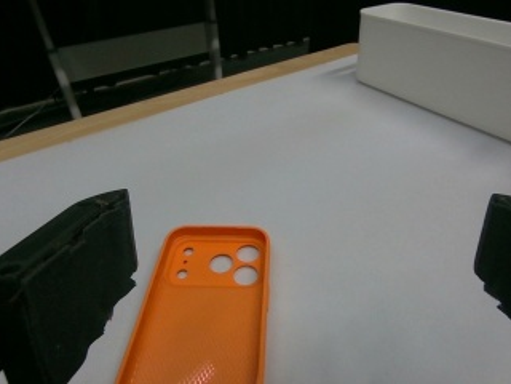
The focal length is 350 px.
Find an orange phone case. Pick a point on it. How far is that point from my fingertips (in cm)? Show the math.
Where the fingertips would meet: at (302, 215), depth: about 11.4 cm
Orange phone case: at (198, 336), depth: about 20.3 cm
Ahead = object depth - fingertip depth = 20.3 - 11.4 = 8.9 cm
Right of the fingertips: about -5.3 cm
Down from the fingertips: about 7.7 cm
Straight-line distance = sqrt(ahead^2 + right^2 + down^2) = sqrt(8.9^2 + (-5.3)^2 + 7.7^2) = 12.9 cm
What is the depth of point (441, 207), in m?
0.293
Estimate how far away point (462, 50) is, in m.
0.370
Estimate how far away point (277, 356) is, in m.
0.195
